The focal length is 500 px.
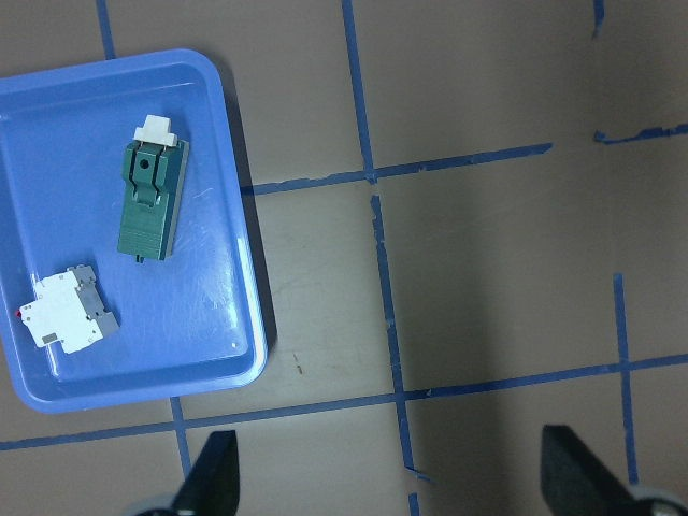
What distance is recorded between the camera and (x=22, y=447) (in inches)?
21.50

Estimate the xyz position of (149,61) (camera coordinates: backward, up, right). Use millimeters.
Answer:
(-467, 184, -187)

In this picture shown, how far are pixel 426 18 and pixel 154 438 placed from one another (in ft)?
1.714

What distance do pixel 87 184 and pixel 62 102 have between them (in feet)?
0.274

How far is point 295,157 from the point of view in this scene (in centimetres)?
50.4

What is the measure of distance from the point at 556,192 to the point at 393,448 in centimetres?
32.1

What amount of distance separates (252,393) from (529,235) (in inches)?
13.25

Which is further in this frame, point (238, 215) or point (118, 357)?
point (118, 357)

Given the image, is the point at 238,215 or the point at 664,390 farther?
the point at 664,390

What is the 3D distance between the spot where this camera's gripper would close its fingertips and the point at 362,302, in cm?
36.2

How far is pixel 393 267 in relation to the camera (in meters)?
0.518

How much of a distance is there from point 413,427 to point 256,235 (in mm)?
266

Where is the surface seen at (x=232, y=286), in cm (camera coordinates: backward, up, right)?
(-51.9, -3.1, -12.1)

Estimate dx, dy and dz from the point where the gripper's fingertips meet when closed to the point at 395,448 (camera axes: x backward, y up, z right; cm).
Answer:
(-38.1, -15.1, 3.9)

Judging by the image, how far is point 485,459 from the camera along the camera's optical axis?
0.543 metres

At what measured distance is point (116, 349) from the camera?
20.81 inches

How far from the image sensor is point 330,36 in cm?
49.0

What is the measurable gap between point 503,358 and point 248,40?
418 millimetres

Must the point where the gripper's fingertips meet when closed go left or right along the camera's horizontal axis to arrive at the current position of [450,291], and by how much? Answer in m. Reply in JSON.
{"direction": "right", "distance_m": 0.095}

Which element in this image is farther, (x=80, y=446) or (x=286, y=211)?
(x=80, y=446)

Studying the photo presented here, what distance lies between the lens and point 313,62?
1.619ft

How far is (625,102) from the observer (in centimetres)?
49.6

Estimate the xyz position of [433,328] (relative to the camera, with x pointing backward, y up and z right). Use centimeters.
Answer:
(-52.5, -7.5, 9.0)

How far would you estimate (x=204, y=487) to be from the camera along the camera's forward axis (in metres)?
0.114

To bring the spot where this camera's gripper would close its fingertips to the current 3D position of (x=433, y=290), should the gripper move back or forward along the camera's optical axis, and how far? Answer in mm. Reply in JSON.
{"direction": "forward", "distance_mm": 360}
